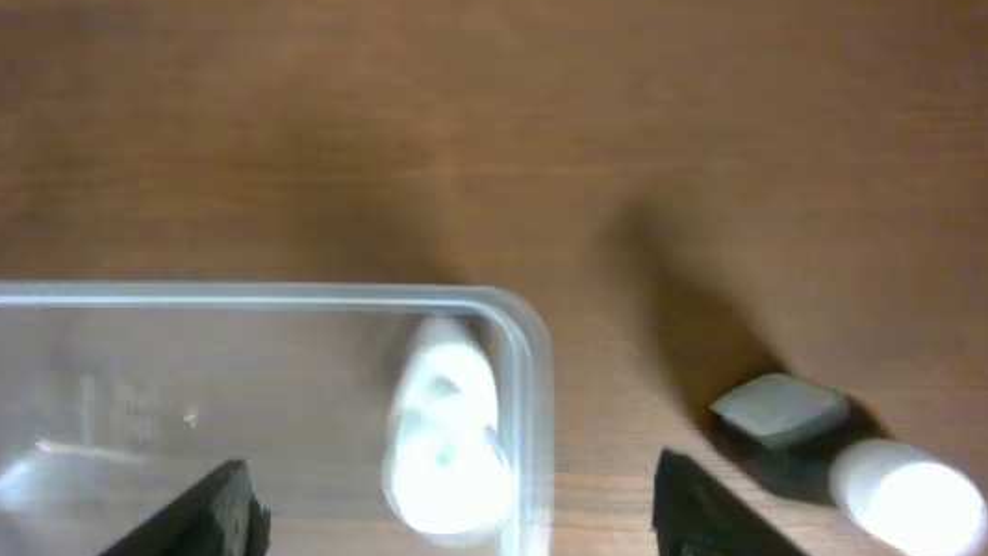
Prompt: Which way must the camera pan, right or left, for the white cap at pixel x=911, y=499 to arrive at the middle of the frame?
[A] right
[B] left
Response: A

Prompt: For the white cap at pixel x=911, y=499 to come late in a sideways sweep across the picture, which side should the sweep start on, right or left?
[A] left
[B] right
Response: A

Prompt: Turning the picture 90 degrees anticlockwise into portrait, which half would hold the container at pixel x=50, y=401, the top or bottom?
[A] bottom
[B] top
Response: A

